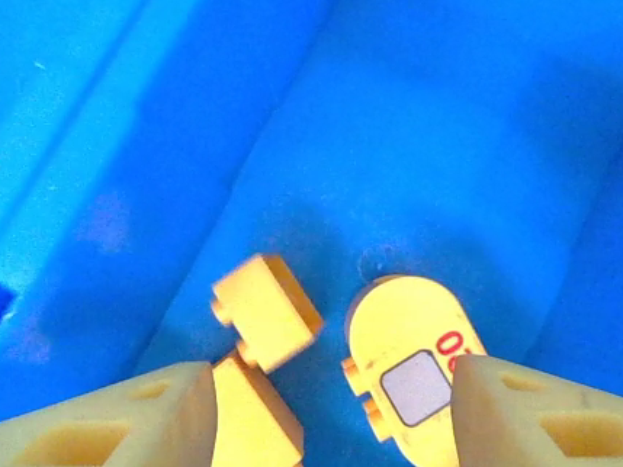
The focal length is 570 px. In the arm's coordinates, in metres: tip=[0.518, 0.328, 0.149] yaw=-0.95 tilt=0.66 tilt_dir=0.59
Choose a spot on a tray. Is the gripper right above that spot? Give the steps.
Tray: at (516, 41)
Going straight down, the gripper lands at: (325, 338)
Offset right in the image ~ 0.078 m
Offset up in the image ~ 0.115 m
Image right, in the arm's axes = (cos(yaw), sin(yaw)) = (cos(-0.95), sin(-0.95)) = (0.582, -0.813)
Image up, in the arm's axes = (-sin(yaw), cos(yaw)) = (0.813, 0.582)
Move = offset right * image right + offset up * image up = 0.078 * (0.582, -0.813) + 0.115 * (0.813, 0.582) = (0.139, 0.004) m
Target = tip + move = (0.518, 0.328) + (0.139, 0.004) = (0.657, 0.332) m
Length of the move = sqrt(0.139**2 + 0.004**2) = 0.139 m
Lined up (within 0.02 m)? 0.139 >= 0.02, so no
